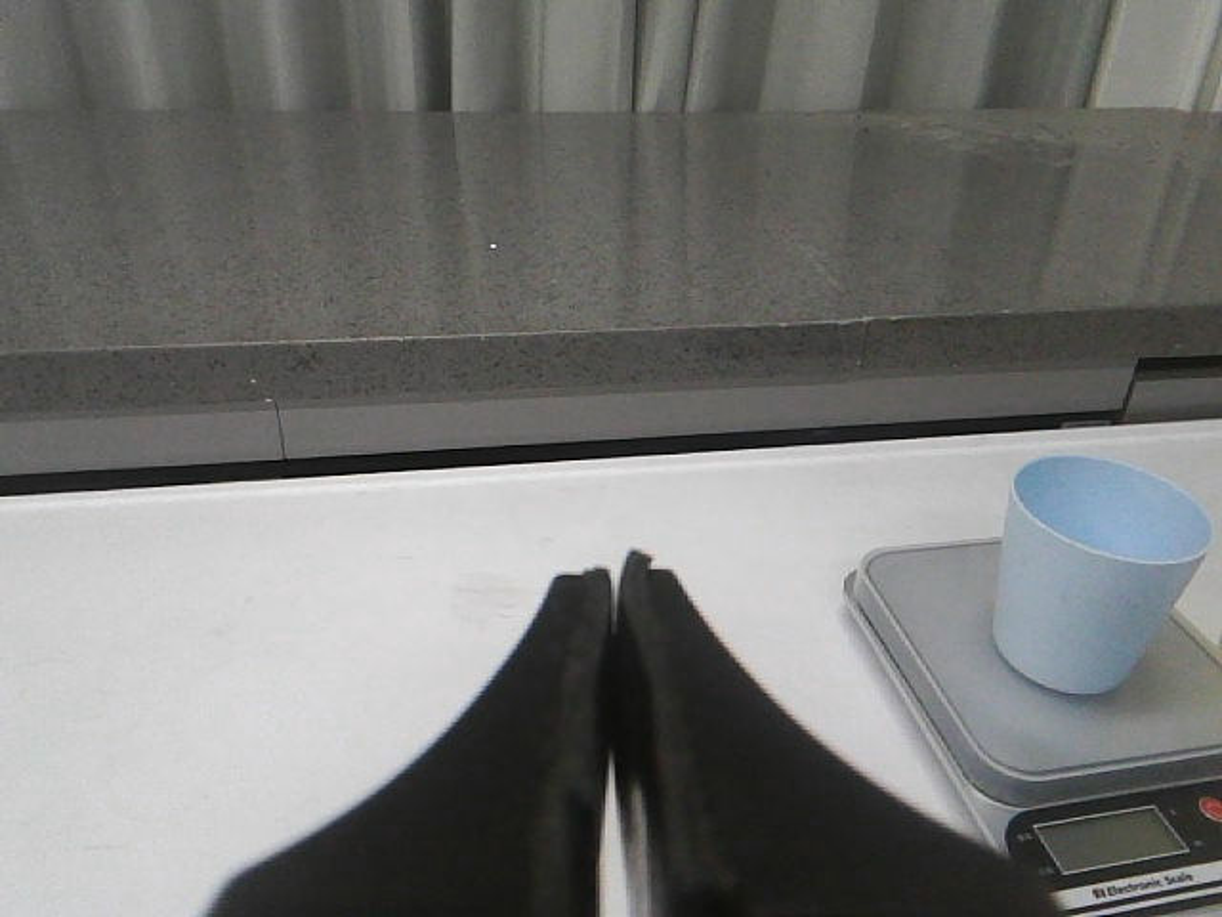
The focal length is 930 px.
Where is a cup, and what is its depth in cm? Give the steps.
Pixel: (1066, 577)
Edge pixels: (1028, 677), (1133, 467)
Span in the image = √((1133 - 1028)² + (677 - 467)²) = 235 px
Real span ≈ 10.0 cm
Distance from the camera = focal length × real span / span in the image = 930 × 10.0 / 235 = 39.6 cm
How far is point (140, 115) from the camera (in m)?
1.036
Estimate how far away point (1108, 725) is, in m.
0.390
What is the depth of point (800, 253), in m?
0.704
